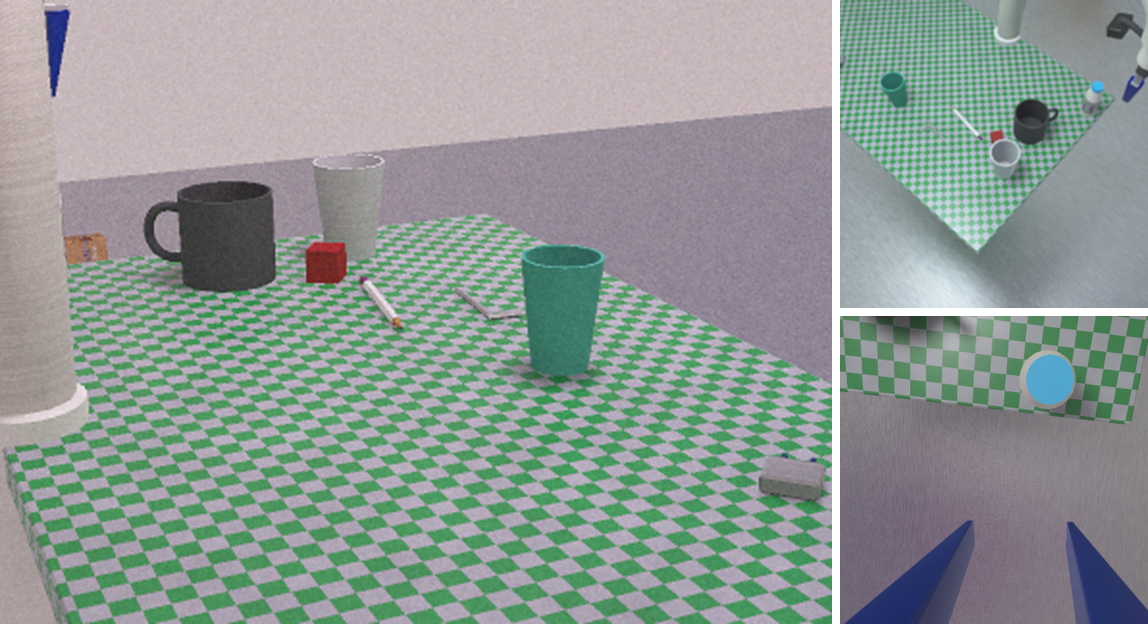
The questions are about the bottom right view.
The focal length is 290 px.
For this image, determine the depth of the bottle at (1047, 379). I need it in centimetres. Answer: Approx. 18.0 cm
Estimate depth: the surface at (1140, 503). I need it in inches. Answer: Approx. 46.8 in
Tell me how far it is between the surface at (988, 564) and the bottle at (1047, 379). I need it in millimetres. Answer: Approx. 1292 mm
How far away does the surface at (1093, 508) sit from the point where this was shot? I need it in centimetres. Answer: Approx. 122.5 cm
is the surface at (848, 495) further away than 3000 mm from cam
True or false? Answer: False
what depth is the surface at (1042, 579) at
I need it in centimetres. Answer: Approx. 135.8 cm
